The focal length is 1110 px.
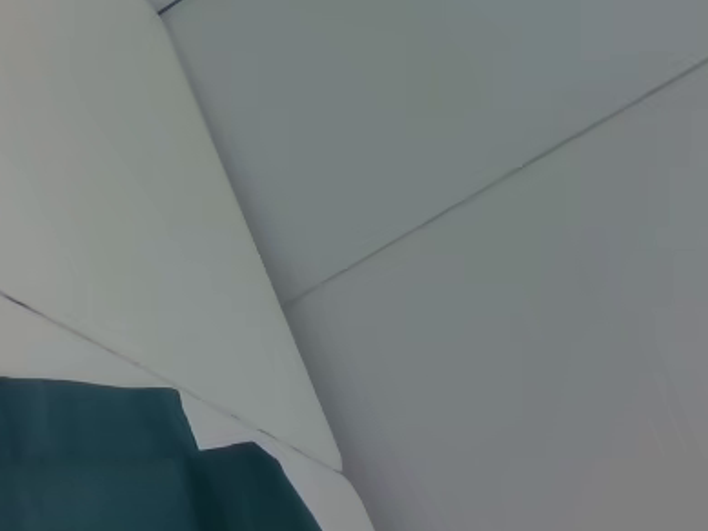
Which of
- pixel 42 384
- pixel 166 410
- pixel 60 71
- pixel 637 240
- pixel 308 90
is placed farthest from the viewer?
pixel 308 90

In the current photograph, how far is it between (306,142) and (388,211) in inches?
4.64

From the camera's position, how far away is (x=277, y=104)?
3.649 ft

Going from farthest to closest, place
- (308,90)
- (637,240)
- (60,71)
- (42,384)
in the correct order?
1. (308,90)
2. (637,240)
3. (60,71)
4. (42,384)

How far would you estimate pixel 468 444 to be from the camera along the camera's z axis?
95.0 centimetres

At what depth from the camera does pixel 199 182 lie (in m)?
0.992

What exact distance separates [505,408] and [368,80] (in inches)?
13.64

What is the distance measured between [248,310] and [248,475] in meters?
0.301

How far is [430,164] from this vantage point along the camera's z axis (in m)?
1.035

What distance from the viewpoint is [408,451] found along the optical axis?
966mm

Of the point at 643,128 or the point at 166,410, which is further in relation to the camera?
the point at 643,128

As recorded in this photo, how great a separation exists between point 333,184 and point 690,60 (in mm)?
336

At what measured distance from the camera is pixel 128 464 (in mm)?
560

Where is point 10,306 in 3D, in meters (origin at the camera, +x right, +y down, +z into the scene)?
(-0.167, 0.020, 0.534)

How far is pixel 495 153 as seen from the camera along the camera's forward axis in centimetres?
101.5

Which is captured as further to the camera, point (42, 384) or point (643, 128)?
point (643, 128)

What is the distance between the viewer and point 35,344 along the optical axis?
53.7cm

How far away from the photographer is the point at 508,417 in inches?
37.21

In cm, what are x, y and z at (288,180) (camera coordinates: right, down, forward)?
(-6.4, -8.3, 108.3)

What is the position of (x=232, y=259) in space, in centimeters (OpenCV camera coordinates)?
(-10.6, -0.5, 96.0)

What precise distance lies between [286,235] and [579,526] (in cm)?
37.3

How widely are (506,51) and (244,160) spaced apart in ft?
0.911

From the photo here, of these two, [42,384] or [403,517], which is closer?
[42,384]
